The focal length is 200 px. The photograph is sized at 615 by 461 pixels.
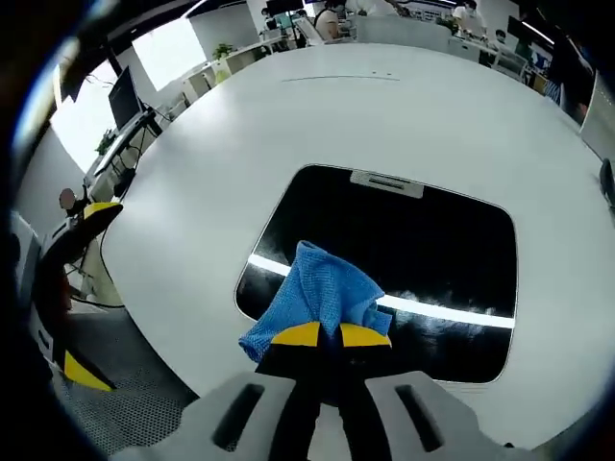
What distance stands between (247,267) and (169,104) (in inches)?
205.53

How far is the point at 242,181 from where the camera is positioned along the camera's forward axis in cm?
23.3

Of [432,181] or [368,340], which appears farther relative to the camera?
[432,181]

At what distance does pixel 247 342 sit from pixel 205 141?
0.38 metres

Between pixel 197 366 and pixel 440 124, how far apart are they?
0.42 metres

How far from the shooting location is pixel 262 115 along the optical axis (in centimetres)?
32.0

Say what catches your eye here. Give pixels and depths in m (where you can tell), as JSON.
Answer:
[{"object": "blue cloth", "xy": [317, 296], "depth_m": 0.112}, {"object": "mirror", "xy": [423, 240]}]

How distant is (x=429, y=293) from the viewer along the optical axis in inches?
5.04

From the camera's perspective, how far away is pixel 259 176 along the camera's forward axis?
0.23 m

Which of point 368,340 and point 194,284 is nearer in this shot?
point 368,340

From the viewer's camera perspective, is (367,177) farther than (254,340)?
Yes

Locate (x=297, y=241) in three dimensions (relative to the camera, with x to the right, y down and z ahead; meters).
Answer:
(-0.018, 0.007, 0.171)

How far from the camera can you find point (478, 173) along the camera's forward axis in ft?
0.57

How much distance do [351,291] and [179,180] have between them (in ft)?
1.10

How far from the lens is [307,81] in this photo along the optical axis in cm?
38.7

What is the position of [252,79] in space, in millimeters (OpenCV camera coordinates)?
(-232, -539, 526)

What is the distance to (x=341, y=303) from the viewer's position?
10.9cm

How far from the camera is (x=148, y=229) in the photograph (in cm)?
24.2
